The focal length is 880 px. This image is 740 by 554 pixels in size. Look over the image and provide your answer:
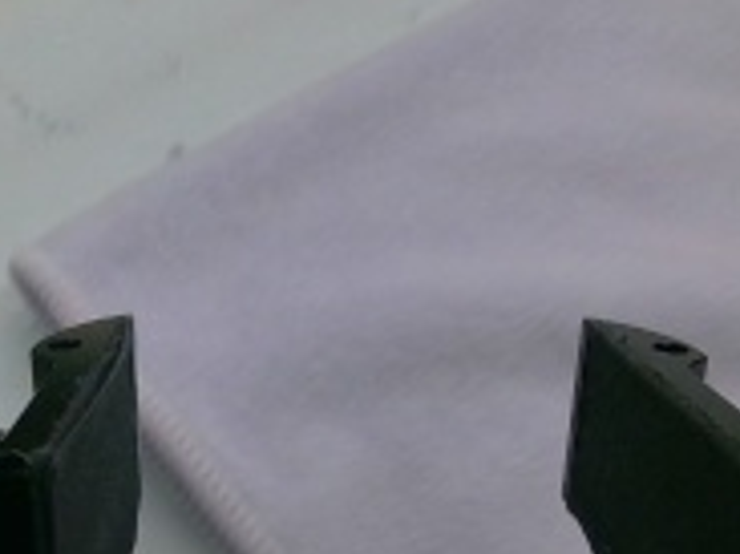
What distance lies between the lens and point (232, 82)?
241 millimetres

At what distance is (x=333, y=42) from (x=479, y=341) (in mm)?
104

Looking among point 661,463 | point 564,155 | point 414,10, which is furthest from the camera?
point 414,10

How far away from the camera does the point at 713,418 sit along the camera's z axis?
84 mm

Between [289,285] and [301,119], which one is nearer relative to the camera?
[289,285]

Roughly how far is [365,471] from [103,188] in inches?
3.87

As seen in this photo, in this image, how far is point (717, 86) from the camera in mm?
252

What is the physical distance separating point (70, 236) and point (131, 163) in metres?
0.027

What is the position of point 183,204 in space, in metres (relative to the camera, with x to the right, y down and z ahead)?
(-0.046, -0.018, 0.215)

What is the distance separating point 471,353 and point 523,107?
7.9cm

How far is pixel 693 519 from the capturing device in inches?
3.28

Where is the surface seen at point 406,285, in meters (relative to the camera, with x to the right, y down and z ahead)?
(0.008, 0.002, 0.206)

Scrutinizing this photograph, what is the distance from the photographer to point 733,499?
0.078 metres

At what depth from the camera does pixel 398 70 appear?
24.7 centimetres

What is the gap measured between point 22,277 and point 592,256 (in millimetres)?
134

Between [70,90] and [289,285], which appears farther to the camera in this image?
[70,90]

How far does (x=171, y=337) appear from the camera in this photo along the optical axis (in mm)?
193

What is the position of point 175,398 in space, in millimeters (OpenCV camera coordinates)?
(-42, 26, 184)

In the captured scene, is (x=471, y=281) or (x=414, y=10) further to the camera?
(x=414, y=10)

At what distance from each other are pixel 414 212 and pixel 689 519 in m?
0.141

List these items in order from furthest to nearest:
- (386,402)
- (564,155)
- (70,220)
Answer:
(564,155) → (70,220) → (386,402)

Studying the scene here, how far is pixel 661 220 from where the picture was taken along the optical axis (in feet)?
0.730

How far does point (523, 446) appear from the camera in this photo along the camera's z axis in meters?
0.184
